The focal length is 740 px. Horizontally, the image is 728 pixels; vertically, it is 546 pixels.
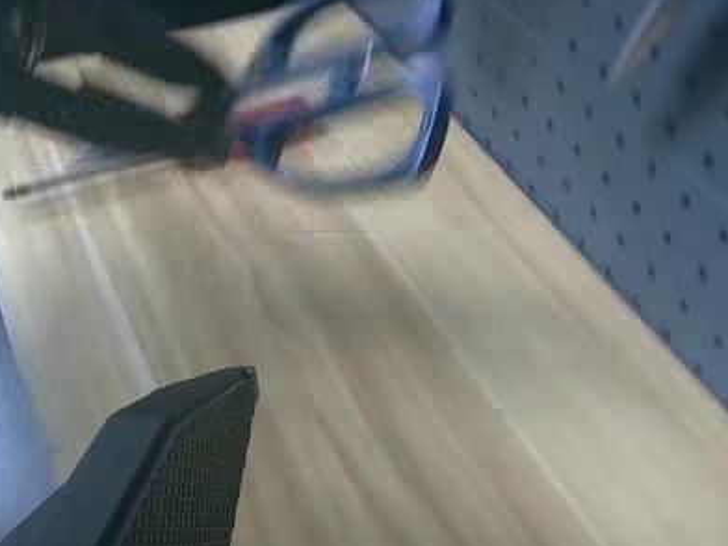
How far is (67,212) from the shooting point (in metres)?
0.419

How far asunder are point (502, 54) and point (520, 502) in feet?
0.817

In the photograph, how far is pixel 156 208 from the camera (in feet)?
1.389

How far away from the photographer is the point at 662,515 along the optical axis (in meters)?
0.307

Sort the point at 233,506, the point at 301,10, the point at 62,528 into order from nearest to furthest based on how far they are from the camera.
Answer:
1. the point at 62,528
2. the point at 233,506
3. the point at 301,10

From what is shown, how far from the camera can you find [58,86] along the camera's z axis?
0.223m

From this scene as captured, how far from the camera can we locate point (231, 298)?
381 millimetres

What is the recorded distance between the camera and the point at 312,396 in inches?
13.55

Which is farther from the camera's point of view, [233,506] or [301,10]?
[301,10]

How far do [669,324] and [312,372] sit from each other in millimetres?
182

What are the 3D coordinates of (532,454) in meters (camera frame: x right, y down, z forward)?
(0.077, 0.083, 0.326)

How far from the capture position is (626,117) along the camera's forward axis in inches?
13.47

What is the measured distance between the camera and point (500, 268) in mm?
400

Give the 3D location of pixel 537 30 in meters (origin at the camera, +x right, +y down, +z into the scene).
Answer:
(0.091, -0.126, 0.381)

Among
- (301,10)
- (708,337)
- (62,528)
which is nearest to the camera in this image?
(62,528)

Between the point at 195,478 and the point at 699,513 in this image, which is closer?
the point at 195,478

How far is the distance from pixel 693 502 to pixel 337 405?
0.552ft

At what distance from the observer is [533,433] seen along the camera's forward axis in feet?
1.093

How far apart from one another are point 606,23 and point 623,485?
8.31 inches

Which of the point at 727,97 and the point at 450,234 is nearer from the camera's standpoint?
the point at 727,97

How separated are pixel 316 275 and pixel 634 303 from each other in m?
0.171

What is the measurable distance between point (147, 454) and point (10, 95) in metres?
0.176

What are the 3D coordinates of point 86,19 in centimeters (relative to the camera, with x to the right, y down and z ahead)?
(-8.6, -7.9, 24.0)
